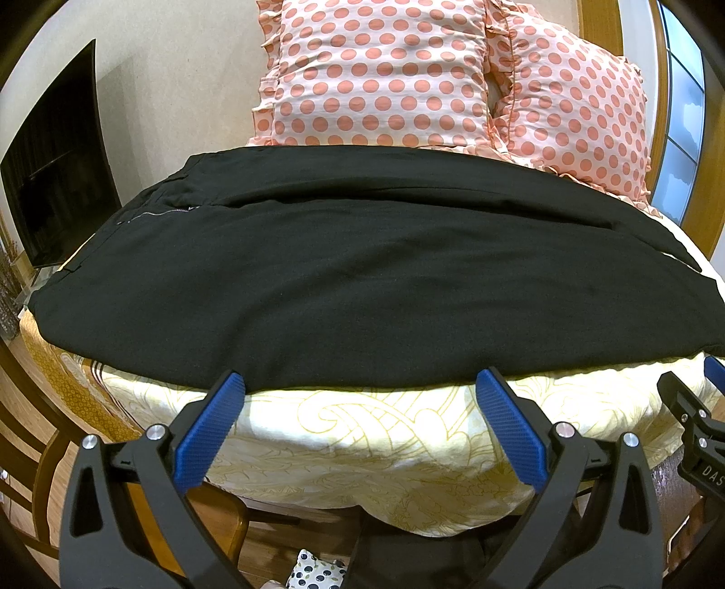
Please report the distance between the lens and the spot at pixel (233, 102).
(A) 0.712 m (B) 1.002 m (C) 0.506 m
(C) 0.506 m

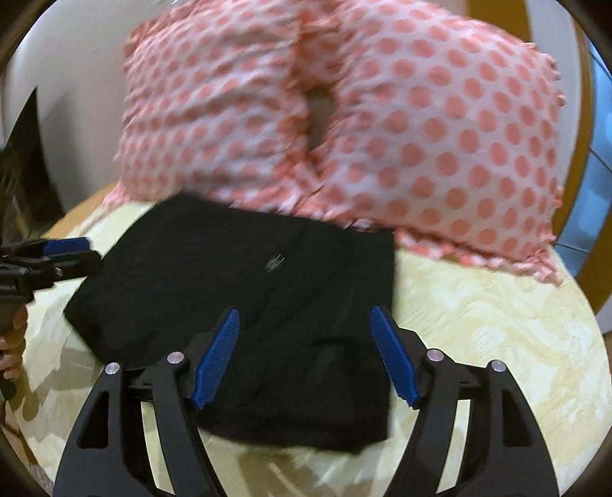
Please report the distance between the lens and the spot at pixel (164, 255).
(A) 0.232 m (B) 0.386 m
(A) 0.232 m

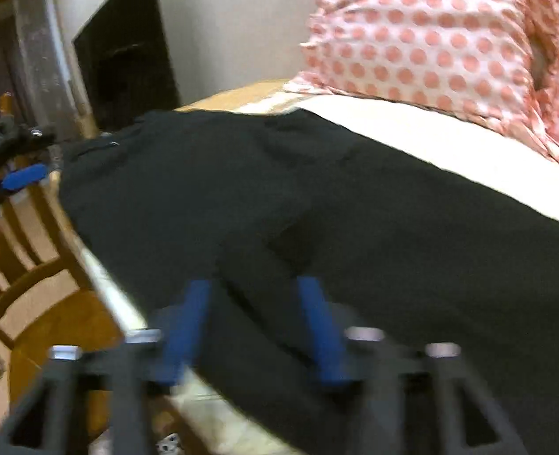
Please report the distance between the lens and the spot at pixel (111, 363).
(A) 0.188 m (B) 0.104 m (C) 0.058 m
(C) 0.058 m

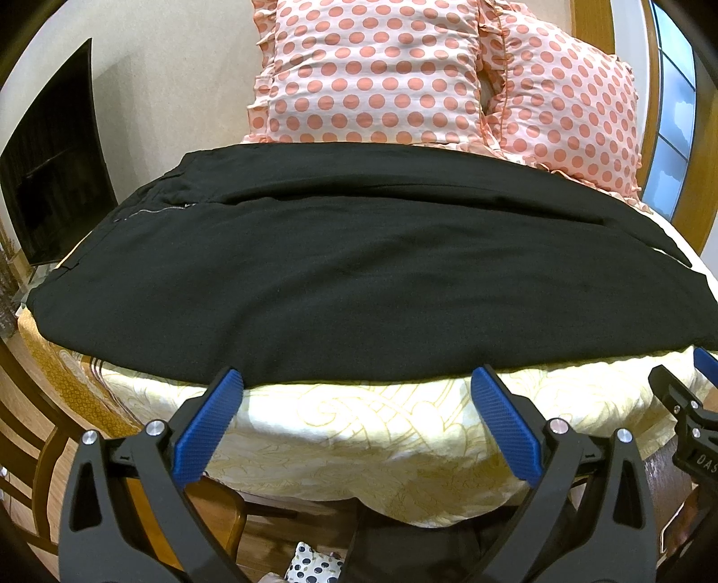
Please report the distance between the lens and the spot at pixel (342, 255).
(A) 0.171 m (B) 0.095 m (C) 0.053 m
(A) 0.171 m

